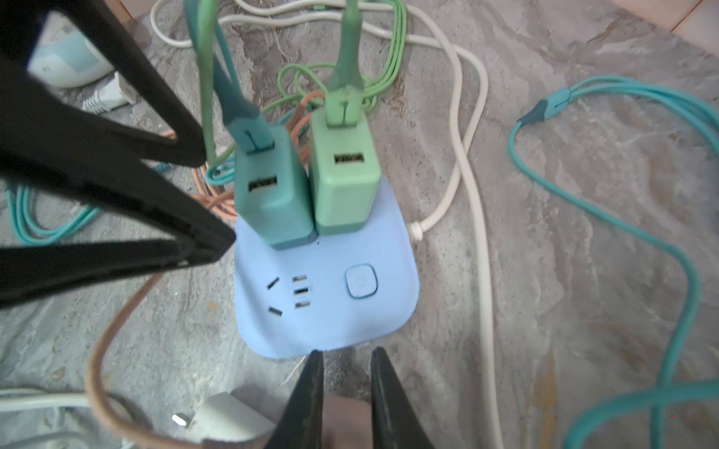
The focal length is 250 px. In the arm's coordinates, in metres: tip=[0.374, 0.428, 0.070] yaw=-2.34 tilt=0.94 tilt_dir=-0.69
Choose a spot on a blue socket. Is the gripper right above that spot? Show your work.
Blue socket: at (326, 307)
Spot straight below the gripper: (349, 359)
Gap right in the picture ≈ -0.009 m
Gap up in the picture ≈ 0.022 m
Picture right, in the arm's axes = (cos(yaw), sin(yaw)) = (cos(-2.34), sin(-2.34)) = (-0.696, -0.718)
Picture up, in the arm's axes = (-sin(yaw), cos(yaw)) = (0.718, -0.696)
Move = gap right × picture right + gap up × picture up = -0.009 × (-0.696, -0.718) + 0.022 × (0.718, -0.696) = (0.022, -0.009) m
Target = tip + move = (0.374, 0.428) + (0.022, -0.009) = (0.396, 0.419) m
Distance to move = √(0.022² + (-0.009)²) = 0.024 m
Lined up (within 0.02 m)? 0.024 ≥ 0.02, so no
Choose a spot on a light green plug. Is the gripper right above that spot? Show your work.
Light green plug: at (344, 183)
Spot straight below the gripper: (349, 359)
Gap right in the picture ≈ 0.005 m
Gap up in the picture ≈ 0.059 m
Picture right, in the arm's axes = (cos(yaw), sin(yaw)) = (cos(-2.34), sin(-2.34)) = (-0.696, -0.718)
Picture up, in the arm's axes = (-sin(yaw), cos(yaw)) = (0.718, -0.696)
Move = gap right × picture right + gap up × picture up = 0.005 × (-0.696, -0.718) + 0.059 × (0.718, -0.696) = (0.039, -0.045) m
Target = tip + move = (0.374, 0.428) + (0.039, -0.045) = (0.413, 0.383) m
Distance to move = √(0.039² + (-0.045)²) = 0.060 m
Lined up (within 0.02 m)? 0.060 ≥ 0.02, so no
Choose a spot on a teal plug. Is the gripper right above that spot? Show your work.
Teal plug: at (272, 202)
Spot straight below the gripper: (349, 359)
Gap right in the picture ≈ -0.024 m
Gap up in the picture ≈ 0.053 m
Picture right, in the arm's axes = (cos(yaw), sin(yaw)) = (cos(-2.34), sin(-2.34)) = (-0.696, -0.718)
Picture up, in the arm's axes = (-sin(yaw), cos(yaw)) = (0.718, -0.696)
Move = gap right × picture right + gap up × picture up = -0.024 × (-0.696, -0.718) + 0.053 × (0.718, -0.696) = (0.055, -0.020) m
Target = tip + move = (0.374, 0.428) + (0.055, -0.020) = (0.429, 0.408) m
Distance to move = √(0.055² + (-0.020)²) = 0.059 m
Lined up (within 0.02 m)? 0.059 ≥ 0.02, so no
